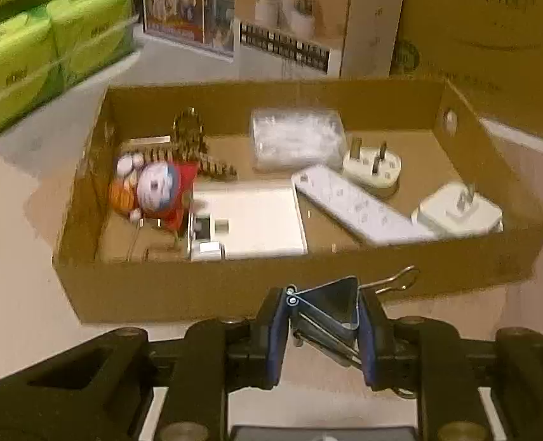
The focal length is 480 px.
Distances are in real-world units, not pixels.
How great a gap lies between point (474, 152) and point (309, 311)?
1.059ft

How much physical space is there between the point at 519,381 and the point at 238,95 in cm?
39.1

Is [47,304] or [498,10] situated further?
[498,10]

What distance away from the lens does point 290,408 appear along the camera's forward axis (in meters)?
0.270

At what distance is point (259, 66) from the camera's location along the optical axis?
18.86 inches

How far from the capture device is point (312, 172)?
16.16 inches

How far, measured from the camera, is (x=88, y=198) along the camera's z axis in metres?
0.333

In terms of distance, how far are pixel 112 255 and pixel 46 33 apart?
0.944 feet

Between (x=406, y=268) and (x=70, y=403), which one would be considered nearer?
(x=70, y=403)

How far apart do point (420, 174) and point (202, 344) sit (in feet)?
1.240

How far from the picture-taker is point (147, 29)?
0.636m

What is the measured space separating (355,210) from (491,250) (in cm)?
11.3

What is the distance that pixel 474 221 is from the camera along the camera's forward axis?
0.344 metres

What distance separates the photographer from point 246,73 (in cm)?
49.8

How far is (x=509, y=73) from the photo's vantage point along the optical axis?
463 millimetres

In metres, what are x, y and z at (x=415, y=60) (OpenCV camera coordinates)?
(0.167, -0.188, 0.518)

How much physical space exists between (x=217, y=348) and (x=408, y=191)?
35.2 centimetres

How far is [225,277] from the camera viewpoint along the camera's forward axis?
27.8 centimetres

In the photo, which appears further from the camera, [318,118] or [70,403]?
[318,118]

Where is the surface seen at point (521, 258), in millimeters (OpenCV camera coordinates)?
(183, 31, 315)

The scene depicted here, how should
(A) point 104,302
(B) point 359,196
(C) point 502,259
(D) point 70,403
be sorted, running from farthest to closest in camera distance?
(B) point 359,196
(C) point 502,259
(A) point 104,302
(D) point 70,403

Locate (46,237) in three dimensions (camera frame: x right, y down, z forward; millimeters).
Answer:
(-185, 17, 358)

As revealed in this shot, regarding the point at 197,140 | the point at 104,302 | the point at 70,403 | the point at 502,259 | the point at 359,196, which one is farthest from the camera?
the point at 197,140
